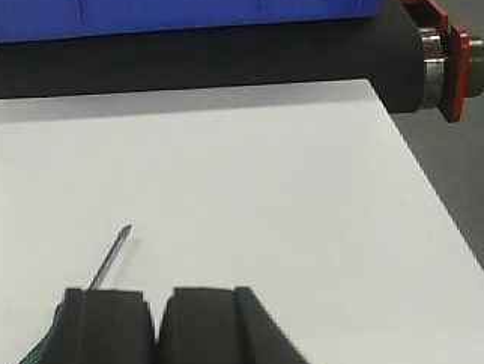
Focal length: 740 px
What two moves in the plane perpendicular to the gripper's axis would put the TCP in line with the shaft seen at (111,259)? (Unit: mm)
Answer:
28 mm left and 177 mm down.
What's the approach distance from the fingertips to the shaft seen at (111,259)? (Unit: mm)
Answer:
333 mm.
